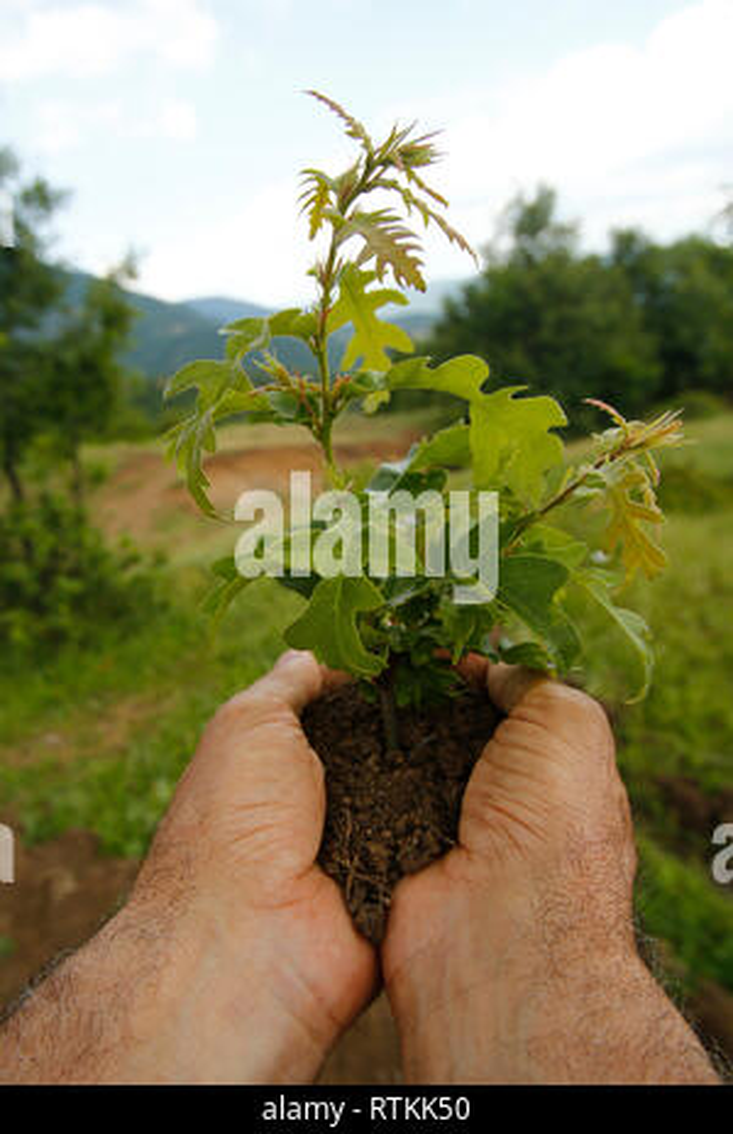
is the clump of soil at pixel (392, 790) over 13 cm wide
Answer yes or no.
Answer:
No.
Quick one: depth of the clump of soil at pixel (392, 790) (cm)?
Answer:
28.9
